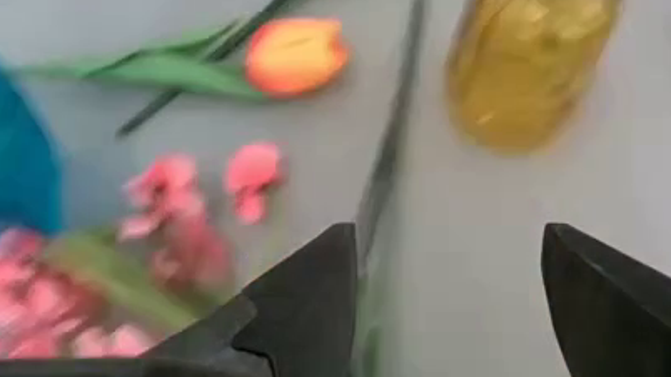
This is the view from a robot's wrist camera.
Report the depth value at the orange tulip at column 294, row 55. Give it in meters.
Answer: 0.253
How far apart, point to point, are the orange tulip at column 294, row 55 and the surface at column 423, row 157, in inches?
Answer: 3.1
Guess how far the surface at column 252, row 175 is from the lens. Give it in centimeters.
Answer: 24.1
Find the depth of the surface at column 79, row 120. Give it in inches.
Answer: 11.1
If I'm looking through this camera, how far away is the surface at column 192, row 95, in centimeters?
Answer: 28.0
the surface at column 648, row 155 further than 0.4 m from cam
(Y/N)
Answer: N
